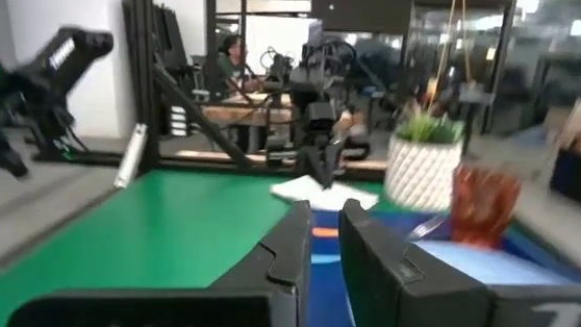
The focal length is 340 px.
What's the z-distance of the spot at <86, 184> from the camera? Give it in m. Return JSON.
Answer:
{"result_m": 0.622}
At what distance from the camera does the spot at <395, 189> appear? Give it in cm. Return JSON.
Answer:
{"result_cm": 62.9}
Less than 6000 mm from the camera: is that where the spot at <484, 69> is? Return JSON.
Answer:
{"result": true}
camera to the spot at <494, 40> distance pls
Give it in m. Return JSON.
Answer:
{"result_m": 4.192}
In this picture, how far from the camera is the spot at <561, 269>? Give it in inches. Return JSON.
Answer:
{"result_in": 16.3}
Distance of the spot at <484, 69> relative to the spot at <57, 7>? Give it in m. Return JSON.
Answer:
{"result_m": 5.028}
